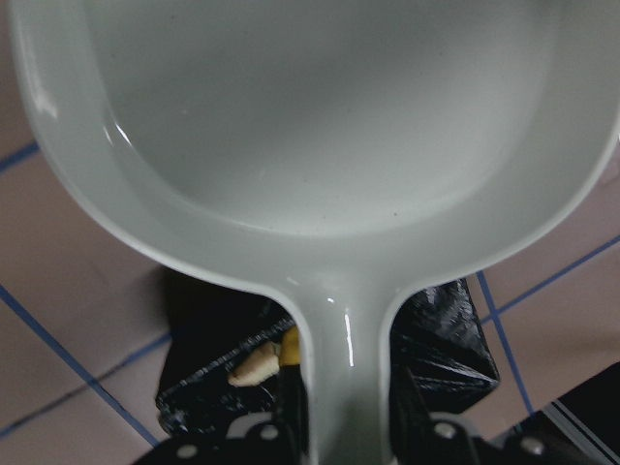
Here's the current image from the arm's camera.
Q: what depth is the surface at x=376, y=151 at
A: About 21.3 centimeters.
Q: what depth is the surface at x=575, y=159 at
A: About 17.2 centimeters.
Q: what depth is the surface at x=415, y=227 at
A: About 20.4 centimeters.
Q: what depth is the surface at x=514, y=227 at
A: About 17.0 centimeters.
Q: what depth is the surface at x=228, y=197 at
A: About 21.2 centimeters.
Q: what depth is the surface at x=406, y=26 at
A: About 20.6 centimeters.
